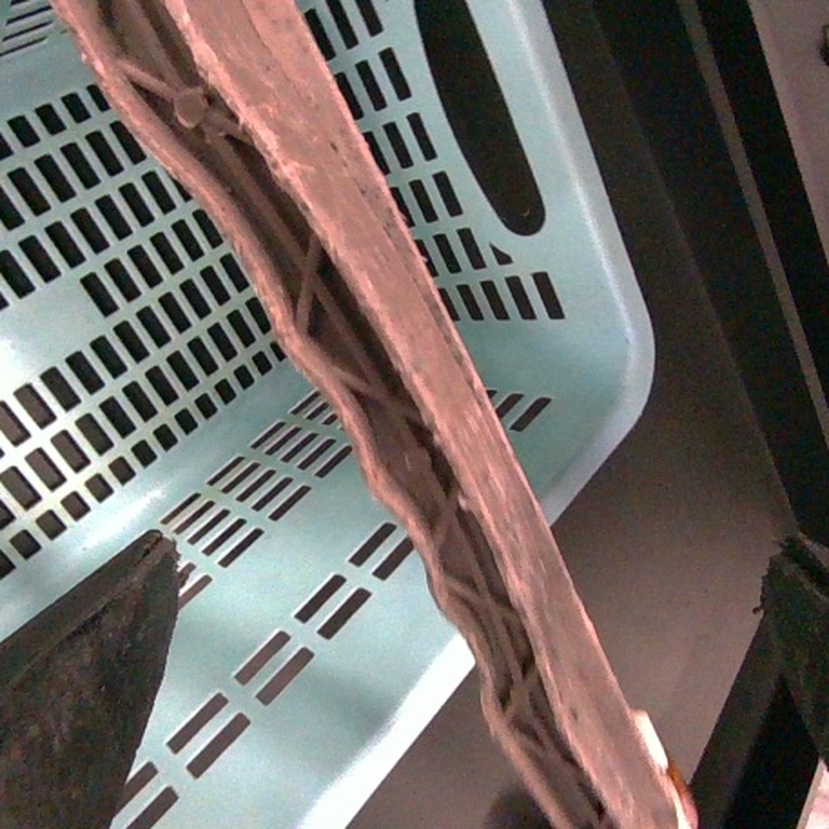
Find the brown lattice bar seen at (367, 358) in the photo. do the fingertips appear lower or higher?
Lower

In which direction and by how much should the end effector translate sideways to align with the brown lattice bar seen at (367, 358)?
Left by 1.3 centimeters

